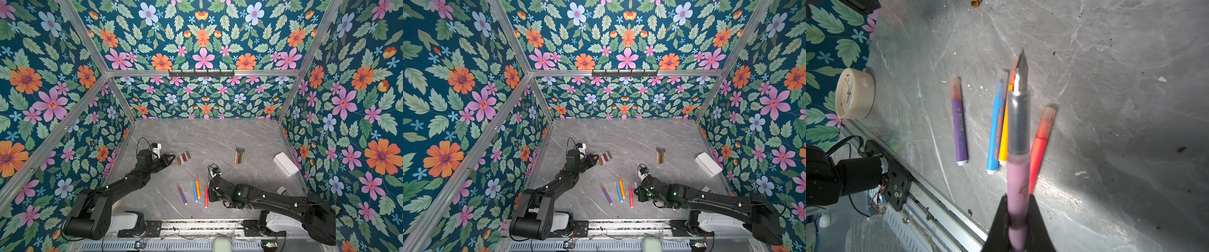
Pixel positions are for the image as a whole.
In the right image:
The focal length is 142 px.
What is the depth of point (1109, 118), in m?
0.148
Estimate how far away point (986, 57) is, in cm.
22.4
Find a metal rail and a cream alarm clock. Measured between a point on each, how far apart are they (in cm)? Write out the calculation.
Metal rail: at (936, 203), depth ~ 24.7 cm
Cream alarm clock: at (854, 93), depth ~ 35.1 cm
Gap in the image plane ~ 32.9 cm
Depth gap = 35.1 - 24.7 = 10.4 cm
Straight-line distance = sqrt(gap in the image plane**2 + depth gap**2) = sqrt(32.9**2 + 10.4**2) = 34.5 cm
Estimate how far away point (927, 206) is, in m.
0.252
